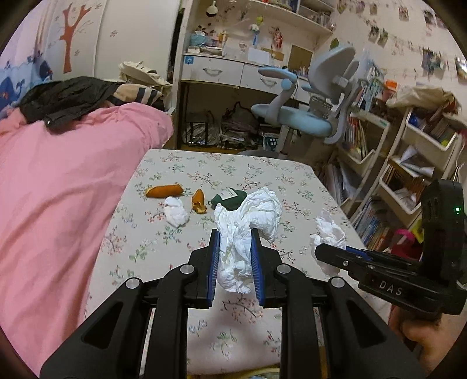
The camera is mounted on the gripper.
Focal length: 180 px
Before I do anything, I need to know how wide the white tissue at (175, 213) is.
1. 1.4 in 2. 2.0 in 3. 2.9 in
1.

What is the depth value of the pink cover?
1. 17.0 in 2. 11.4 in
2.

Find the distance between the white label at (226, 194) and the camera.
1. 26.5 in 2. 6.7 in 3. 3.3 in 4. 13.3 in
4.

